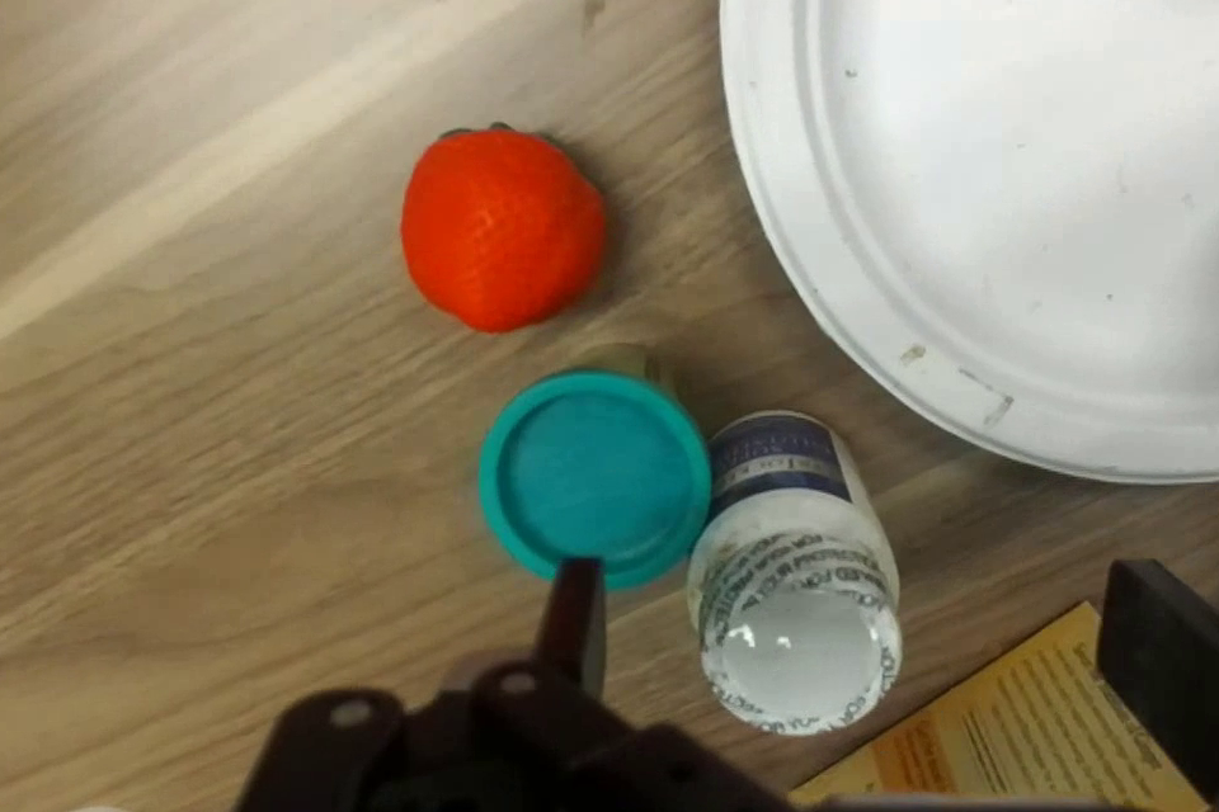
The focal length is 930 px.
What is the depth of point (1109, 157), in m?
0.224
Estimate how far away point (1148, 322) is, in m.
0.237
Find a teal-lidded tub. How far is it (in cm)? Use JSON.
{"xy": [594, 476], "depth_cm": 20.6}
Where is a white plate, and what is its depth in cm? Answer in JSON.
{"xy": [1046, 229], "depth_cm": 23.0}
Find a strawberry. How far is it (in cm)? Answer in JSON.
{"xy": [503, 229], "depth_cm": 19.5}
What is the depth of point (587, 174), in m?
0.231
